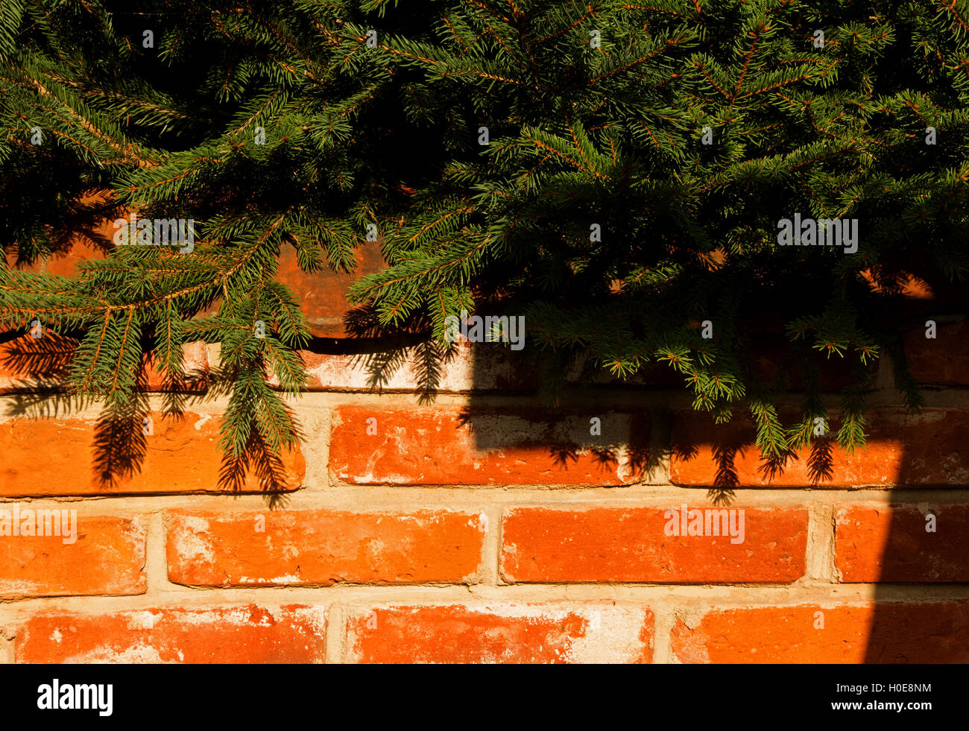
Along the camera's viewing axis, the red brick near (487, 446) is 0.662m out.
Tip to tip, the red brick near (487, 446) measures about 0.250m.
